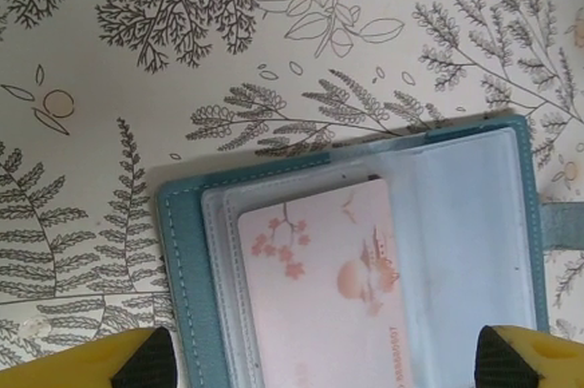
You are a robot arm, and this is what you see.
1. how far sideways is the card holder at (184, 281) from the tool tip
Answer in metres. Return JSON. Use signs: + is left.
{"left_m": 0.039}
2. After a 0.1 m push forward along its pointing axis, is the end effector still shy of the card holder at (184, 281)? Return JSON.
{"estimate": false}
